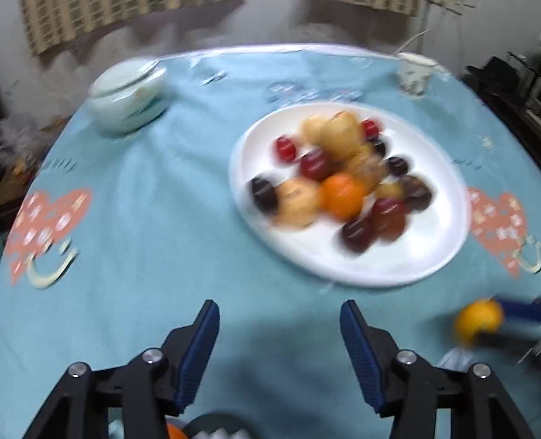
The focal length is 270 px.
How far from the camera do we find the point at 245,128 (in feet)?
1.12

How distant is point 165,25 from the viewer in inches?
30.20

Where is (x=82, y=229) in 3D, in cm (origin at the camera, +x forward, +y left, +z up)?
(24.1, 20.5, -0.8)

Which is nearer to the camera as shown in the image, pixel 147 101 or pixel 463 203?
pixel 463 203

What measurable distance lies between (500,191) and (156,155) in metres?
0.48

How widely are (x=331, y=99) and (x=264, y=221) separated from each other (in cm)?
28.4

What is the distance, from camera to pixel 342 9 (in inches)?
30.91

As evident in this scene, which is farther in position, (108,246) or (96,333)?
(108,246)

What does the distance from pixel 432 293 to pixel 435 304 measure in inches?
0.45

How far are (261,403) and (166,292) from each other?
4.67 inches

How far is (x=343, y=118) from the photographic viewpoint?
0.25 metres

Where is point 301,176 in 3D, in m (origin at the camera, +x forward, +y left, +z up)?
(0.251, -0.029, 0.040)

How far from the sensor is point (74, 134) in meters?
0.34

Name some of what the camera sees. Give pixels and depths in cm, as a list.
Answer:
- plate (432,256): 21.3 cm

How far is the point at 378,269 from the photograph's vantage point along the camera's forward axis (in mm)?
215

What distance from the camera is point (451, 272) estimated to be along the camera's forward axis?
0.22 m

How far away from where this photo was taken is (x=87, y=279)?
8.28 inches

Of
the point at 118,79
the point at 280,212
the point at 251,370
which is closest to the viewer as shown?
the point at 251,370
